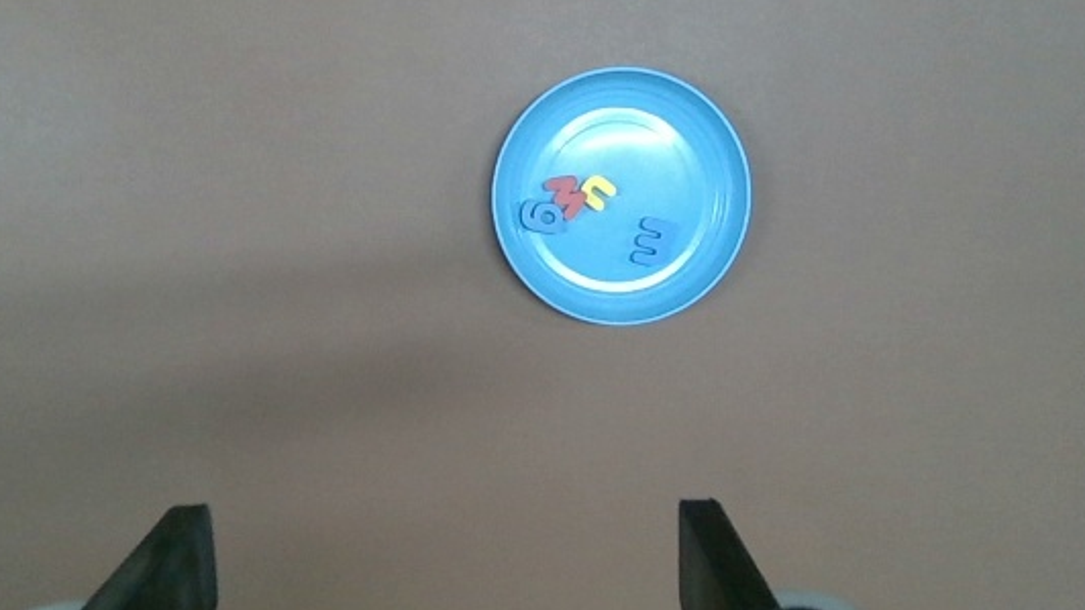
Could a parallel gripper set to 40 centimetres close around the blue plate seen at column 621, row 190? (yes/no)
yes

Please tell me the depth of the blue plate seen at column 621, row 190 as seen from the camera. (Unit: cm)
61.7

